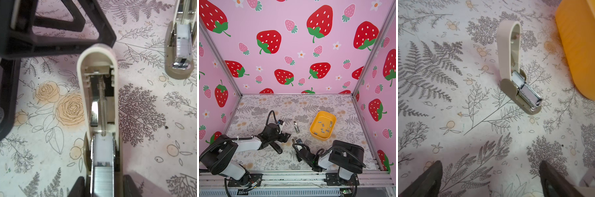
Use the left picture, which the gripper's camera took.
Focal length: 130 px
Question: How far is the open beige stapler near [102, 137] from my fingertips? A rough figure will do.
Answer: Approximately 3 centimeters.

